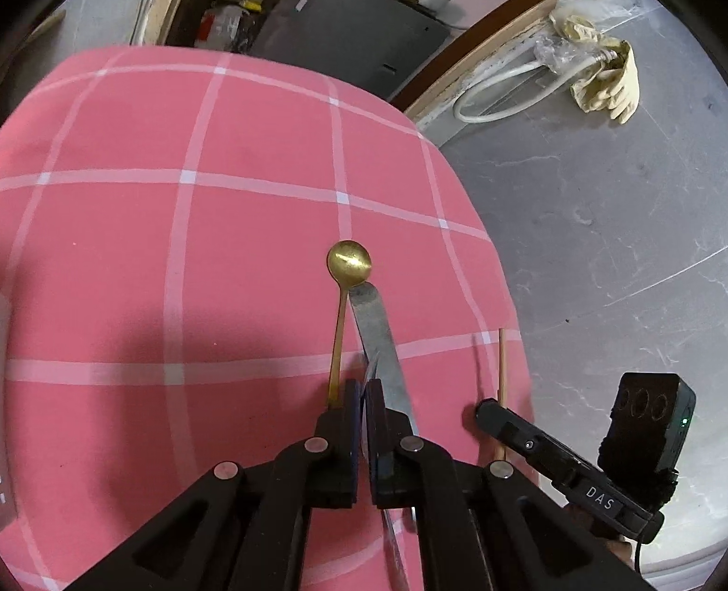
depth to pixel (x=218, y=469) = 0.06 meters
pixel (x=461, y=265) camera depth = 0.24 meters
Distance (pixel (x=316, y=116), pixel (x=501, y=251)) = 0.61 meters
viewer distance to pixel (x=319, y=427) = 0.09 meters
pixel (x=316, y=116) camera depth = 0.19 meters
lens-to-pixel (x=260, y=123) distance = 0.17 meters
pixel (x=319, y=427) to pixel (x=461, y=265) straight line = 0.19 meters
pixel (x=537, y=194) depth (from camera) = 0.57 meters
